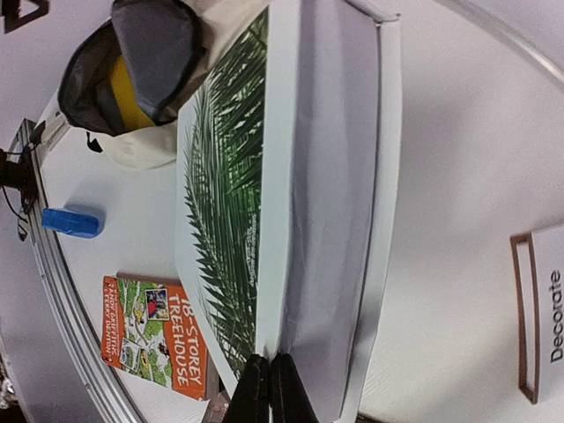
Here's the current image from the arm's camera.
Going by depth from the camera, is the spot at pixel (x=159, y=265) the nearer one relative to the pages at (x=330, y=176)? Return a boolean. Answer: False
Please tell me whether the spot at pixel (x=537, y=184) or the spot at pixel (x=361, y=81) is farther from the camera. Answer: spot at pixel (x=537, y=184)
What is the true 3D distance from the pages at (x=330, y=176) to the spot at pixel (x=361, y=81)? [inches] Answer: 1.2
Camera-to-spot at pixel (x=377, y=137) range? [inches] Answer: 3.4
Tell me the distance from the camera to the spot at pixel (x=382, y=190). [inches] Answer: 3.5
What distance separates the spot at pixel (x=310, y=94) from the camera? [inches] Answer: 2.9
